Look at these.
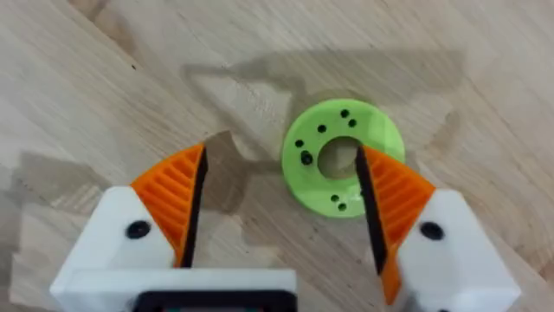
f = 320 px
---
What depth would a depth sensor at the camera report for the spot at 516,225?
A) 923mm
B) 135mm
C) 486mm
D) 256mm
D
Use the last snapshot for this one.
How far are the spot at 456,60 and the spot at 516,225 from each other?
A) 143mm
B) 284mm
A
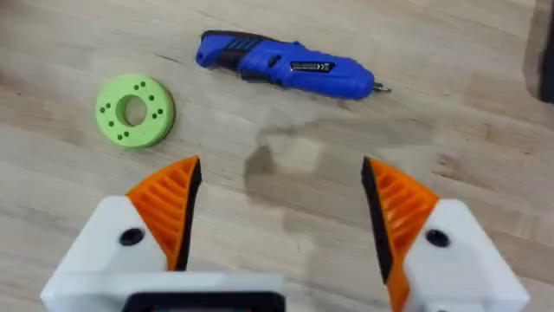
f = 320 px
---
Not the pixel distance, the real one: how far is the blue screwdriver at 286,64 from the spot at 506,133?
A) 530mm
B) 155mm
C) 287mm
C
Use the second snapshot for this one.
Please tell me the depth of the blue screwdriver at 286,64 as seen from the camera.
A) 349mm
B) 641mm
A
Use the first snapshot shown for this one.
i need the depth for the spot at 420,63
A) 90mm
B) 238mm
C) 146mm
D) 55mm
B
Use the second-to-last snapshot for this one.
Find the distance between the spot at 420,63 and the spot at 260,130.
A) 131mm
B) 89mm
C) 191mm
A
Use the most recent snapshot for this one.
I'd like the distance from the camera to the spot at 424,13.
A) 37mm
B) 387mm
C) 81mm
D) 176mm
B
